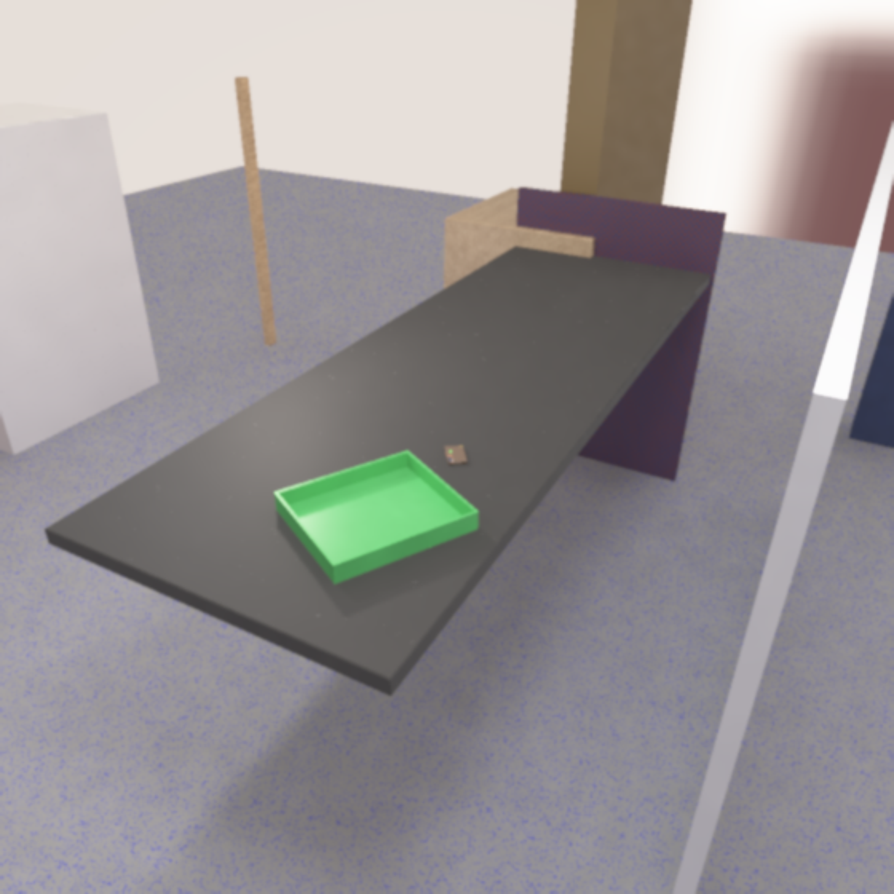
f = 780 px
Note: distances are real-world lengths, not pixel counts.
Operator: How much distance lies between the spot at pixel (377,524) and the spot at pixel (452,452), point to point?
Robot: Around 232 millimeters
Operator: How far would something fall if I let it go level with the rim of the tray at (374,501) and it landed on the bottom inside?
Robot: Around 27 millimeters
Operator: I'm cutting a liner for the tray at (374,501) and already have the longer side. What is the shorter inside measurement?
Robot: Around 194 millimeters
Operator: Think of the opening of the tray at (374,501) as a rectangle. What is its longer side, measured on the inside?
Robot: Around 223 millimeters
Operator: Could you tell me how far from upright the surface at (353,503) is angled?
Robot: Around 90 degrees
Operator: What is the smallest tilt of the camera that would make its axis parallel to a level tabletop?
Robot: Around 31 degrees
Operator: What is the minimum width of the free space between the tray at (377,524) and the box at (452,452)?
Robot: Around 60 millimeters
